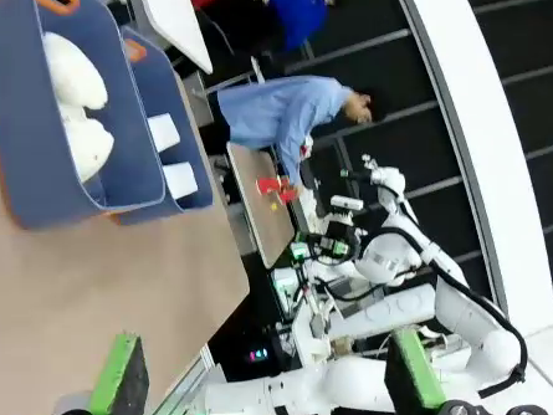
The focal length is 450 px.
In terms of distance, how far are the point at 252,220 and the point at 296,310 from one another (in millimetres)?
565

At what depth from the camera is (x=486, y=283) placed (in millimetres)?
4636

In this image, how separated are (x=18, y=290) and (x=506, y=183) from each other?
4.62 meters

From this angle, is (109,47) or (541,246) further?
(541,246)

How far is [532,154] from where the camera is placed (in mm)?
4080

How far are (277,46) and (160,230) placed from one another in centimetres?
288.6

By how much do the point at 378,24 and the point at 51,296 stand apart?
503.5 centimetres

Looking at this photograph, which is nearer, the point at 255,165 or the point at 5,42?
the point at 5,42

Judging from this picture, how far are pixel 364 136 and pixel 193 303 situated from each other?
14.558 feet

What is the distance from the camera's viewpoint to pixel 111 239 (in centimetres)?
56.6

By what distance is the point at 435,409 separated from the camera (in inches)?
3.98

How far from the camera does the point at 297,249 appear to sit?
2824mm

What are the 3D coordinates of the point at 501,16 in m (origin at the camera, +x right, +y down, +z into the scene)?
(2.337, -1.994, 4.002)

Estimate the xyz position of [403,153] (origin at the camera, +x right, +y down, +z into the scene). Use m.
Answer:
(1.404, -0.603, 4.844)

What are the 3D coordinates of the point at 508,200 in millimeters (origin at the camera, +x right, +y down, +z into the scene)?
(2373, -83, 4194)

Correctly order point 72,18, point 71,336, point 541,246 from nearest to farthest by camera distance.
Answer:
point 71,336 → point 72,18 → point 541,246

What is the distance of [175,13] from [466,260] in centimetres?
424.0

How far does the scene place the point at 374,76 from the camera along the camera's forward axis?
483.0 centimetres

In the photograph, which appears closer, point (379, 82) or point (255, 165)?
point (255, 165)

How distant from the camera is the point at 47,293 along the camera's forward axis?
407mm

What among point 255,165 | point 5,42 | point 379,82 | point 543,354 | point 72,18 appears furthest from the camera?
point 379,82

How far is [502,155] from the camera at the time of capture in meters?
4.18

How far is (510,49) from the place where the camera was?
4.02 meters
